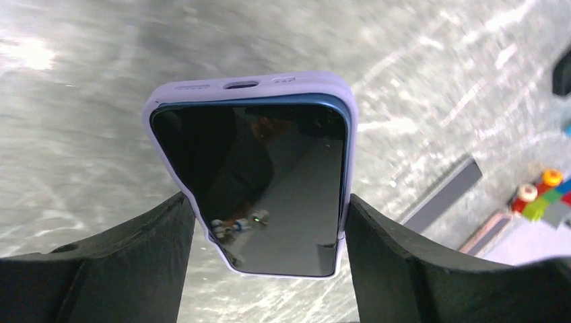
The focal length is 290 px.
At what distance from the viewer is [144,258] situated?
3.47 inches

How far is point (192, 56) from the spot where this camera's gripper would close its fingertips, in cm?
8.7

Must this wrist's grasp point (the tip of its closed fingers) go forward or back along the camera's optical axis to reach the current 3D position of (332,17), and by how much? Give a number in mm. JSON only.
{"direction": "forward", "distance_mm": 28}

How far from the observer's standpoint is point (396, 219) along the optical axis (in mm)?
375

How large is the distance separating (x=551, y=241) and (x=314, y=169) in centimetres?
85.0

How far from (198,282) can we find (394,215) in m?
0.242

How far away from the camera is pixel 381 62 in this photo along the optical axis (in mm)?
214

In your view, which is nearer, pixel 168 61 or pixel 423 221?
pixel 168 61

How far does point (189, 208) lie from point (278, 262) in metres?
0.064

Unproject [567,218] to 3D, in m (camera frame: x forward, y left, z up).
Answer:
(0.480, -0.473, -0.092)

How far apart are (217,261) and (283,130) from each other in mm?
203

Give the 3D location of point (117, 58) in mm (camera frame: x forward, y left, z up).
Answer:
(141, 82, 51)

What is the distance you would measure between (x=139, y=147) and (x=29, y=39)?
0.225ft

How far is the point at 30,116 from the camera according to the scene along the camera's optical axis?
0.138 meters

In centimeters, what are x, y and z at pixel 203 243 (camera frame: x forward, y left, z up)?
(24.3, 6.8, -6.7)

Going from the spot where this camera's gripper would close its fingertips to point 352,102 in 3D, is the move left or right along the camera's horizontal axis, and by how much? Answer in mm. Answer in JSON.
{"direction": "right", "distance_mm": 29}

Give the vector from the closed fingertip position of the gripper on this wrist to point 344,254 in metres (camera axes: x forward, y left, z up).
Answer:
(0.216, -0.081, -0.098)

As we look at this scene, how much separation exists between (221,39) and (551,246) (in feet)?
2.861

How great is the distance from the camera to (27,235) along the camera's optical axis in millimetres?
172

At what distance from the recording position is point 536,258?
0.679m

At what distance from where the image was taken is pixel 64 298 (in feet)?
0.188

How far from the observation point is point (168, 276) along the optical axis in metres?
0.106

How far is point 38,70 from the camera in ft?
0.426

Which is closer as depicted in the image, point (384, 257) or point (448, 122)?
point (384, 257)

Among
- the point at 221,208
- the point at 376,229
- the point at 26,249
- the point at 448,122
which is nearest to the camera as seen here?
the point at 376,229

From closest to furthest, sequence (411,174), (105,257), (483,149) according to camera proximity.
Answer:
(105,257) → (411,174) → (483,149)

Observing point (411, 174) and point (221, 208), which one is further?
point (411, 174)
